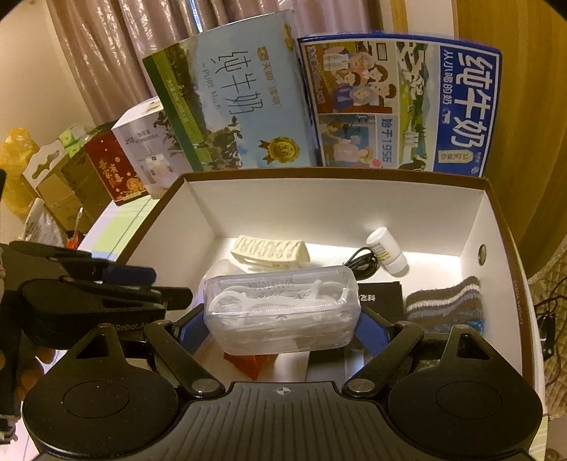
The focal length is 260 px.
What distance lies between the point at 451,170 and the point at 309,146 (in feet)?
0.761

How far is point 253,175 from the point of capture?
0.275m

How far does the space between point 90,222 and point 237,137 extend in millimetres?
1015

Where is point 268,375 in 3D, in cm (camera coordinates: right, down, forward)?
(-1.3, 12.8, 24.1)

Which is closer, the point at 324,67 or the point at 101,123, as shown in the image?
the point at 324,67

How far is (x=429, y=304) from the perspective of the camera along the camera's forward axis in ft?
0.728

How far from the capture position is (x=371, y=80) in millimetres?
291

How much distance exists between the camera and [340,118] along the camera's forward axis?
1.152 ft

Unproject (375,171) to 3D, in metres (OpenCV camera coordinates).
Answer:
(0.086, -0.068, 0.229)

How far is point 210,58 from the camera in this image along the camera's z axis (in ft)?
0.886

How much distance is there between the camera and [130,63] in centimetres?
102.5

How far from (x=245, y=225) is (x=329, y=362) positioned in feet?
0.690

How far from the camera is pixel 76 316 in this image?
9.0cm

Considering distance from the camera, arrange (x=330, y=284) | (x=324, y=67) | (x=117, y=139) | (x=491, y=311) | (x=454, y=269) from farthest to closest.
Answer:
1. (x=117, y=139)
2. (x=324, y=67)
3. (x=454, y=269)
4. (x=491, y=311)
5. (x=330, y=284)

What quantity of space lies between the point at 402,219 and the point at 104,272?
0.940ft

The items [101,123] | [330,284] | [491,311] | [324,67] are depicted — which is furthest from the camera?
[101,123]

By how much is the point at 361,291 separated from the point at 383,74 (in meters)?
0.278

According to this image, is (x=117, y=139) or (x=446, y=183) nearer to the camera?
(x=446, y=183)

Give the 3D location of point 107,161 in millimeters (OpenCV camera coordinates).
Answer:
(-362, -175, 445)

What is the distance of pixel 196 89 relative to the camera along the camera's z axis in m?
0.308

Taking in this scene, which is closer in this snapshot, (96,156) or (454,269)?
(454,269)

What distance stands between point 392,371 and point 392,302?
171 millimetres

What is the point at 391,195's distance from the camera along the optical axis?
0.240 metres
